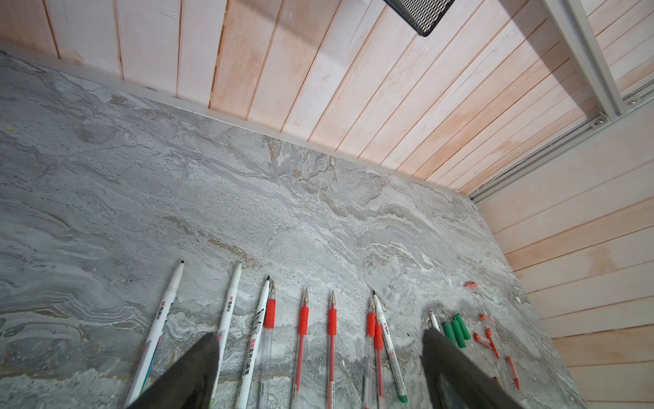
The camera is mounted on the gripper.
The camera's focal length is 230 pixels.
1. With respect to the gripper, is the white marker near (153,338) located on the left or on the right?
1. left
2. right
1.
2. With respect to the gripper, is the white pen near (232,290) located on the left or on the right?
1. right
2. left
2.
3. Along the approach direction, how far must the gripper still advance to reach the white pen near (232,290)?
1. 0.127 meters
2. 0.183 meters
1.
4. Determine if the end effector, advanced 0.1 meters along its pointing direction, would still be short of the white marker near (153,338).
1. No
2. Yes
1.
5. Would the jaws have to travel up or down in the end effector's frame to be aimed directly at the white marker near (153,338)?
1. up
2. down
2.
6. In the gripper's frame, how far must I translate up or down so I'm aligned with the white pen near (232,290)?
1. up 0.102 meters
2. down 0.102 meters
2.
